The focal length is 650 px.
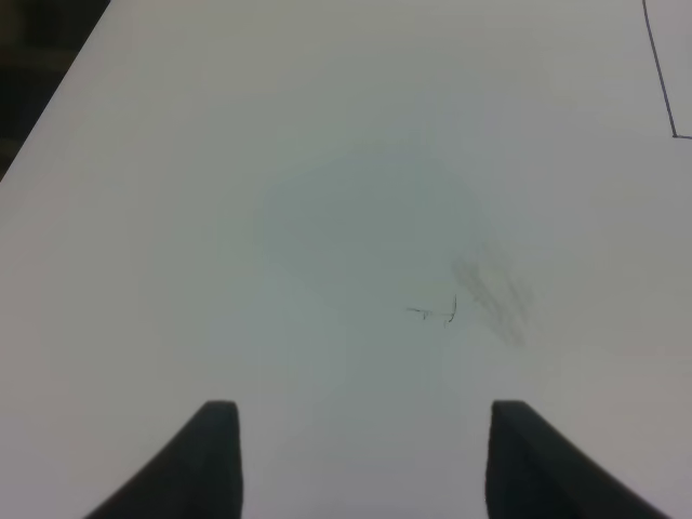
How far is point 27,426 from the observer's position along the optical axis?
0.346 meters

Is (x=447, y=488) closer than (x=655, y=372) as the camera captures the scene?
Yes

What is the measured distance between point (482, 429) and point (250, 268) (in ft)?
0.545

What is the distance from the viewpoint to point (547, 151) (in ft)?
1.529

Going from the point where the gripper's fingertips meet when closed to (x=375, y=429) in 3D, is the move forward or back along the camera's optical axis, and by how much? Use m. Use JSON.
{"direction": "forward", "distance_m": 0.229}

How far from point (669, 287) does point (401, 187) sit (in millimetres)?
179

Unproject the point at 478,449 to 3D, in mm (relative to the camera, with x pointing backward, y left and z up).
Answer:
(-350, -67, -99)

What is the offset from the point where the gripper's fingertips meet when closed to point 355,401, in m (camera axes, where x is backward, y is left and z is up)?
(-0.237, 0.002, -0.046)

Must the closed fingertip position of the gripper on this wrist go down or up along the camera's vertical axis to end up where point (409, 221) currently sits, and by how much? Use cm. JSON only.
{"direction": "up", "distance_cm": 5.8}

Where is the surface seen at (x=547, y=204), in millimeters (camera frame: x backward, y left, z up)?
(-441, -131, 39)

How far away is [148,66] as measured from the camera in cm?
49.5

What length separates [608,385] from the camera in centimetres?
37.3

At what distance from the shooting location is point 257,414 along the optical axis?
1.163 ft

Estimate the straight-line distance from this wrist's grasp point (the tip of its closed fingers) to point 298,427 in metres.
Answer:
0.238

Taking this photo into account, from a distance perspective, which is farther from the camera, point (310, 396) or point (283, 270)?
point (283, 270)

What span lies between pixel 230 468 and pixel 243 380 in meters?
0.258

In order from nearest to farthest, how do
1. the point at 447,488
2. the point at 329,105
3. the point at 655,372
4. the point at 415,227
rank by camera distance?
1. the point at 447,488
2. the point at 655,372
3. the point at 415,227
4. the point at 329,105

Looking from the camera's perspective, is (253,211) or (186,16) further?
(186,16)

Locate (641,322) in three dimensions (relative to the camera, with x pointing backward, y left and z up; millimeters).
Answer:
(-395, -173, -35)

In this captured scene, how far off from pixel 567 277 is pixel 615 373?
6.6 centimetres

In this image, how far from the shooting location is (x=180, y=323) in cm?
38.2

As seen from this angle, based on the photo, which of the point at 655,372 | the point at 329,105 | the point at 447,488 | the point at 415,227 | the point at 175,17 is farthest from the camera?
the point at 175,17

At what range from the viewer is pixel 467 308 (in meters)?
0.395

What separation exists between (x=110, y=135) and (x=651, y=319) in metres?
0.372

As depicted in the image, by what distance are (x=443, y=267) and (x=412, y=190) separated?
63 mm

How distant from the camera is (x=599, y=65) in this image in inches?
20.37

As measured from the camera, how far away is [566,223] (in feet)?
1.420
